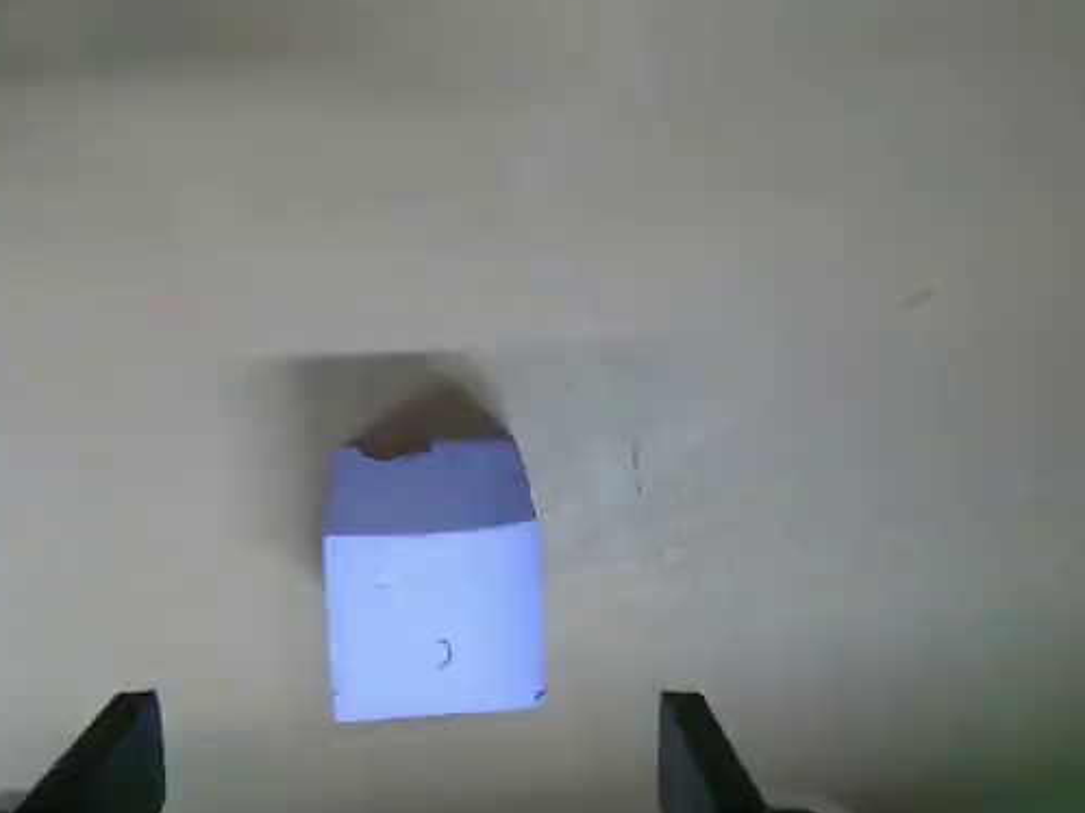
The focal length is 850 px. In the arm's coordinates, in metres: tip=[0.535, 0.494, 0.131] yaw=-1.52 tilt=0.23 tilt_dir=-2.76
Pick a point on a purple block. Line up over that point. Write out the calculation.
Purple block: pixel (433, 583)
Spot straight below the gripper: (411, 535)
Error right in the image: about 0.005 m
Error up in the image: about -0.012 m
Image right, in the arm's axes = (cos(yaw), sin(yaw)) = (cos(-1.52), sin(-1.52)) = (0.051, -0.999)
Image up, in the arm's axes = (-sin(yaw), cos(yaw)) = (0.999, 0.051)
Move = error right * image right + error up * image up = 0.005 * (0.051, -0.999) + (-0.012) * (0.999, 0.051) = (-0.012, -0.006) m
New position = tip + move = (0.535, 0.494) + (-0.012, -0.006) = (0.523, 0.488) m
Length of the move = sqrt((-0.012)^2 + (-0.006)^2) = 0.013 m
Lined up before moving (within 0.02 m)? 0.013 < 0.02, so yes
